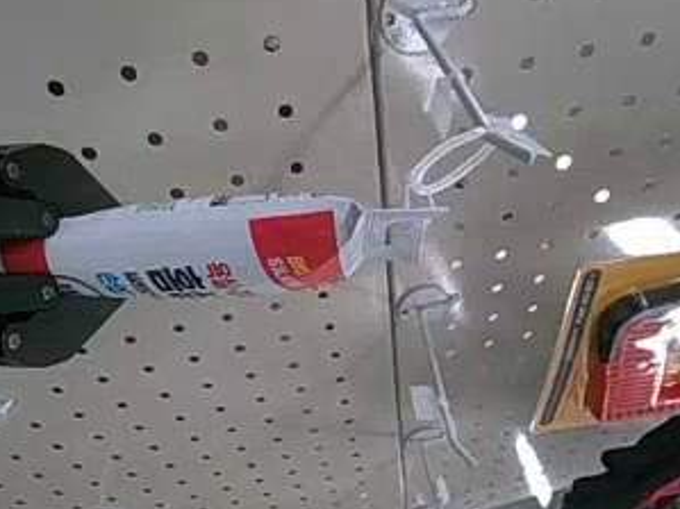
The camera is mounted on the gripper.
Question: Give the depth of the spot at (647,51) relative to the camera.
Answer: 23.2 cm

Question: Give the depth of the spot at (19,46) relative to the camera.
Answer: 18.0 cm

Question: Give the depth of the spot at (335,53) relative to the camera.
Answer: 20.5 cm

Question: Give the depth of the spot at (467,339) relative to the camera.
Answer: 34.8 cm

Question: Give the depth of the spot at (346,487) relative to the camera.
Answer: 46.1 cm

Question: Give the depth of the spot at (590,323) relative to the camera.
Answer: 23.4 cm

